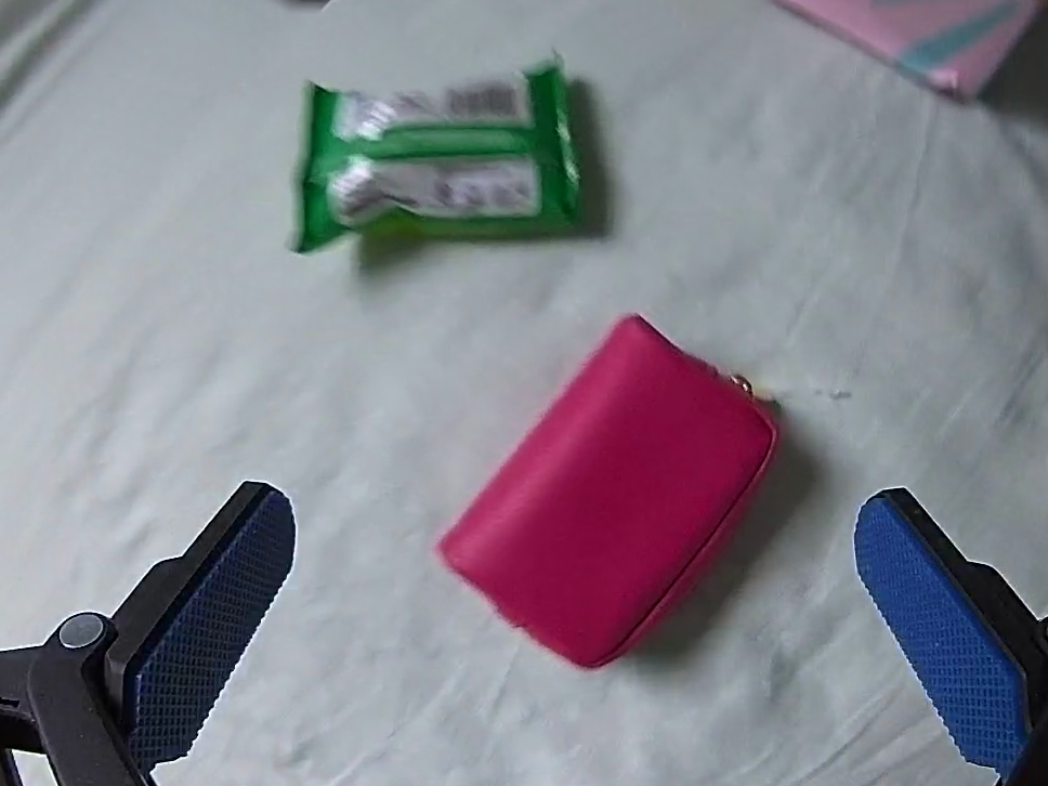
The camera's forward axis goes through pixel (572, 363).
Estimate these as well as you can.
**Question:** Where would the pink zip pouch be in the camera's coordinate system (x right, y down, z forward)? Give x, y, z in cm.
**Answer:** [1.1, 5.2, 18.7]

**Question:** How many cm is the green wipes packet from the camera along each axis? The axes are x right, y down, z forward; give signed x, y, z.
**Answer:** [-5.0, -5.8, 23.4]

